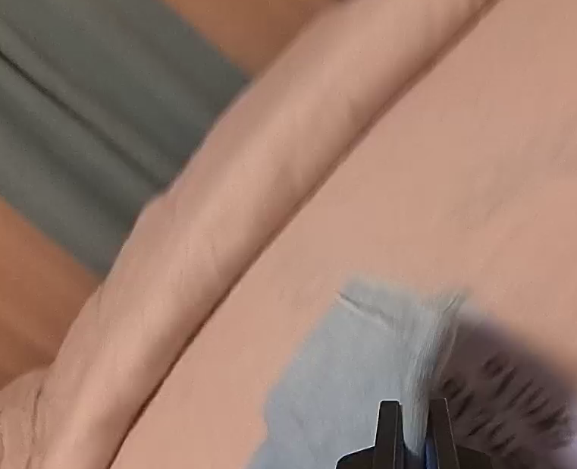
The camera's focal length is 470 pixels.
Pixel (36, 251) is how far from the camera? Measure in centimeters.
129
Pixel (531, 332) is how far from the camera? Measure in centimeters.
15
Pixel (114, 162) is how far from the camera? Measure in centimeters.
126
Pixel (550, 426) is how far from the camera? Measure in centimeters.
12
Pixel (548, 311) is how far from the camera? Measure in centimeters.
15
